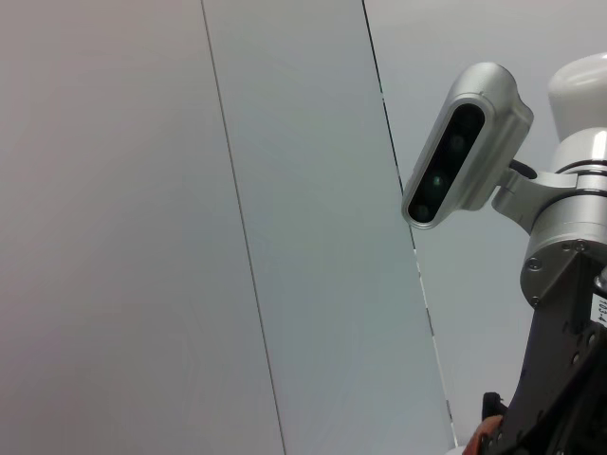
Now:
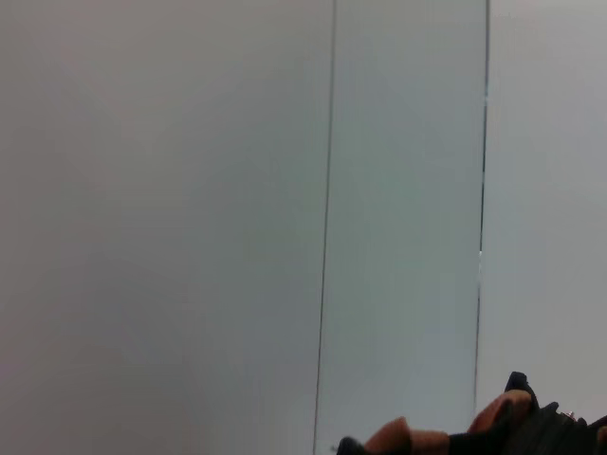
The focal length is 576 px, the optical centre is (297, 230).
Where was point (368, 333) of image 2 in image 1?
[325, 375]
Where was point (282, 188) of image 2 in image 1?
[198, 254]
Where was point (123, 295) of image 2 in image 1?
[44, 419]
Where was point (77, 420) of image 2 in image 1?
out of view
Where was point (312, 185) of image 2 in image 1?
[230, 242]
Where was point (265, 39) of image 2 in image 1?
[143, 109]
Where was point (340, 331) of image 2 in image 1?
[296, 382]
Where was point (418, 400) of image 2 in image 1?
[393, 427]
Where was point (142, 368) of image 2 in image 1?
out of view
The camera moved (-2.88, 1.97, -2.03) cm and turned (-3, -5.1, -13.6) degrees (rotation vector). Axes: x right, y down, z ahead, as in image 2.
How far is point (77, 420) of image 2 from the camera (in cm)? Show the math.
Match in image 1: out of view, so can't triangulate
Depth ≈ 42.0 cm
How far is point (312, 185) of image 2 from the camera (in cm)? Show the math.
Match in image 1: (230, 242)
Lens distortion: small
Corrected for the turn = (230, 242) rotated by (3, 5.1, 13.6) degrees = (284, 202)
Disparity in x = 284 - 312 = -28 px
Pixels from centre = 284 - 297 = -13 px
Depth = (focal length · move right - pixels from centre · move ahead) / disparity = (576 · (-2.88) - (-13) · (-2.03)) / (-28) = (-1658.88 - 26.39) / (-28) = -1685.27 / (-28) = 60.2 cm
